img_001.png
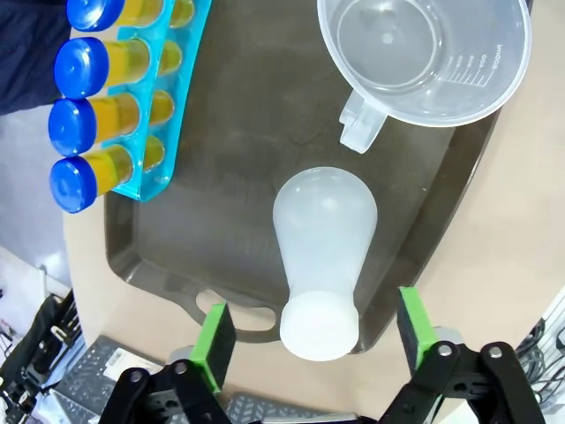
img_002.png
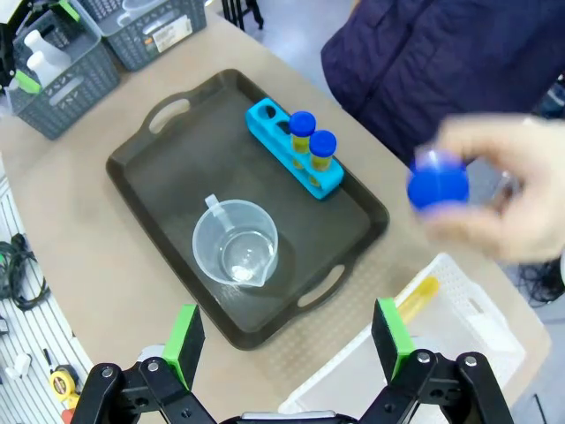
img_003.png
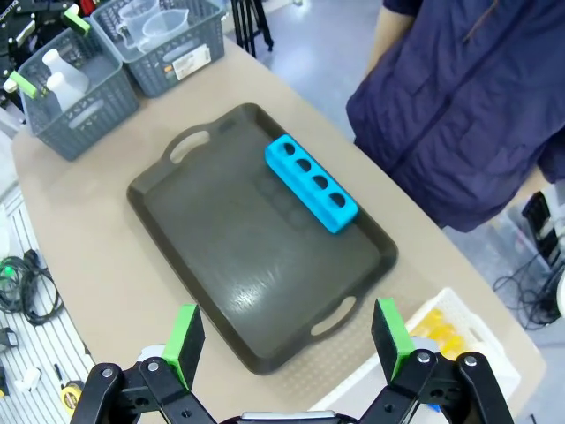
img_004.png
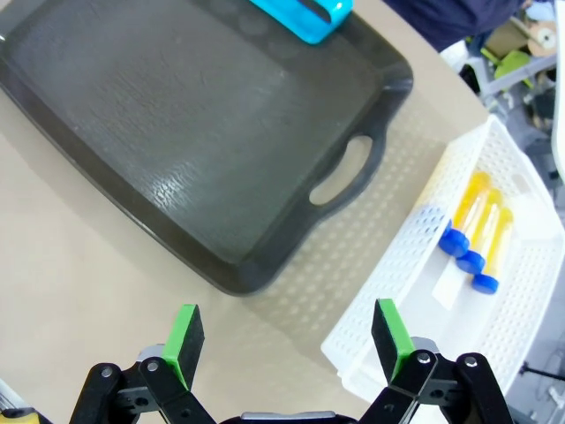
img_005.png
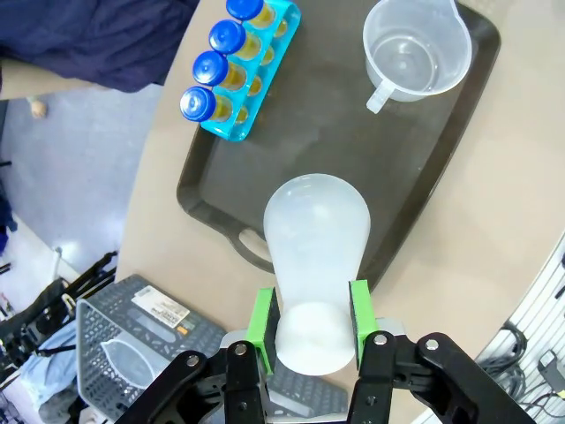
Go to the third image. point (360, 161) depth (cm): 55.3
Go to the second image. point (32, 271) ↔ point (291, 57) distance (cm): 167.1
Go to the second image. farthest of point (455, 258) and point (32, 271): point (32, 271)
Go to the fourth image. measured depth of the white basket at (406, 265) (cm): 24.2
